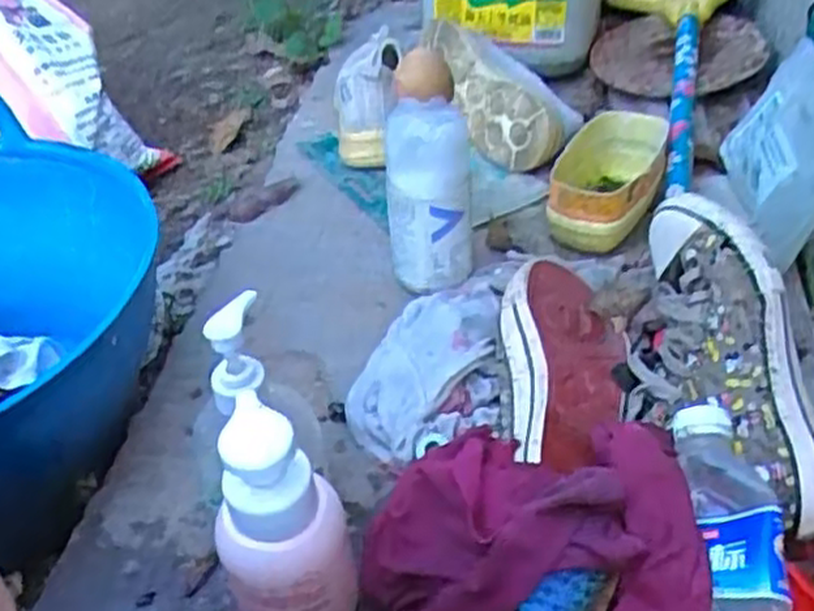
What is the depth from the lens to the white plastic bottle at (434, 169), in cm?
66.1
